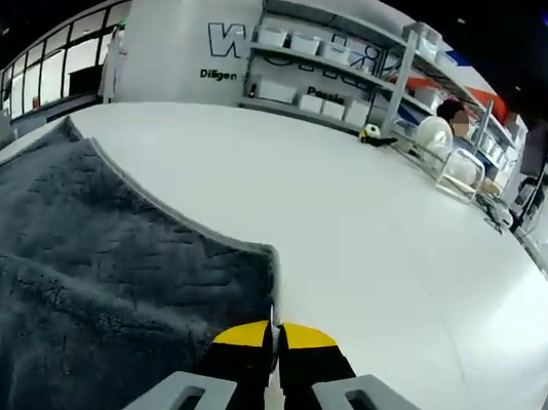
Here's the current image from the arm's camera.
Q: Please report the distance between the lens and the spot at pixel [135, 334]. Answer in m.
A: In this image, the depth of the spot at pixel [135, 334] is roughly 0.099 m.
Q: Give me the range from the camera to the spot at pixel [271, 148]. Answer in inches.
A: The distance between the lens and the spot at pixel [271, 148] is 17.8 in.
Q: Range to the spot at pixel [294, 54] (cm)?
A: The estimated depth of the spot at pixel [294, 54] from the camera is 173.2 cm.
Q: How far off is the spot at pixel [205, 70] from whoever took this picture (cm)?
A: The spot at pixel [205, 70] is at a depth of 216.8 cm.
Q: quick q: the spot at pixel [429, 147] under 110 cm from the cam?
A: Yep.
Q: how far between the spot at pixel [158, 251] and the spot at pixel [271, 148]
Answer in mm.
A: The 3D distance between the spot at pixel [158, 251] and the spot at pixel [271, 148] comes to 347 mm.
